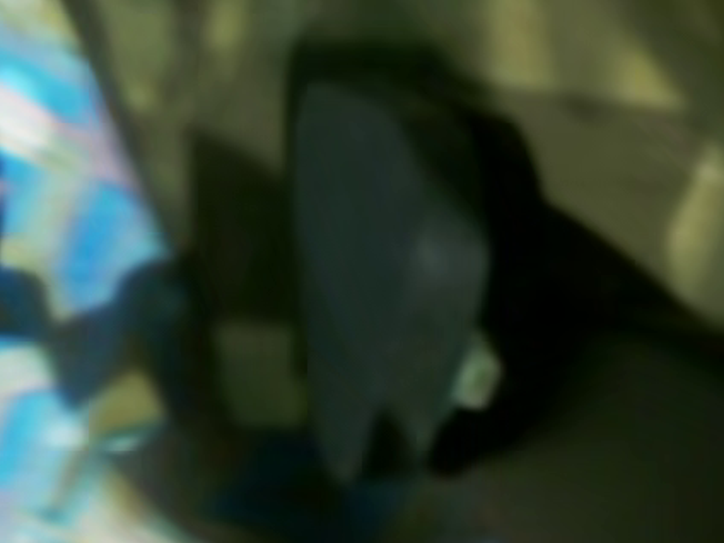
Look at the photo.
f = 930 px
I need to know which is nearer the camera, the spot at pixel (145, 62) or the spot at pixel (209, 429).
The spot at pixel (145, 62)
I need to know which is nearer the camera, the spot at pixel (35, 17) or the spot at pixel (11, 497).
The spot at pixel (35, 17)
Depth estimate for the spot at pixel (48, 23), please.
13.6 cm
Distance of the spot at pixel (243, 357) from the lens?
15.3 cm
